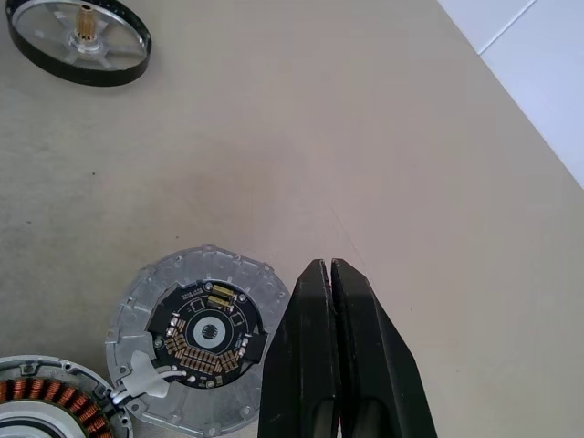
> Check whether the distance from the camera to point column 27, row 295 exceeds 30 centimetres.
No.
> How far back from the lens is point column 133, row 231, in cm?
21.2 centimetres, roughly.
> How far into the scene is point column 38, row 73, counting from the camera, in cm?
About 23.3 centimetres from the camera.
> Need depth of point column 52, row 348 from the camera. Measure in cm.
Point column 52, row 348 sits about 17.0 centimetres away.
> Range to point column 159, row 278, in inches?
Depth: 6.6 inches.
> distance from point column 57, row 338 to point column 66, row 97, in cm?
Close to 15.3 centimetres.
